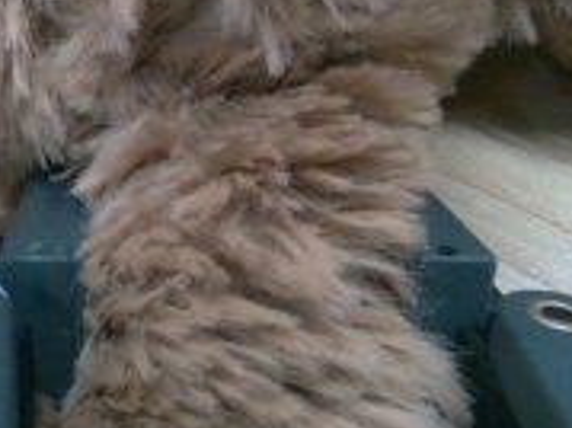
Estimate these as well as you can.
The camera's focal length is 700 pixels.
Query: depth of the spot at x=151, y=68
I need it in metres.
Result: 0.08 metres
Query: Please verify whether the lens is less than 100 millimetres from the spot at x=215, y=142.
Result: Yes
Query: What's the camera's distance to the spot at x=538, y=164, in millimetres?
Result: 138 millimetres
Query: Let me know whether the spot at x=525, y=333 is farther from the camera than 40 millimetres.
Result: Yes
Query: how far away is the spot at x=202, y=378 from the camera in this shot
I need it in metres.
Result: 0.07 metres
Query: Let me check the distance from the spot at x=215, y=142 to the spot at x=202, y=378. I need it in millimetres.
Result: 26 millimetres
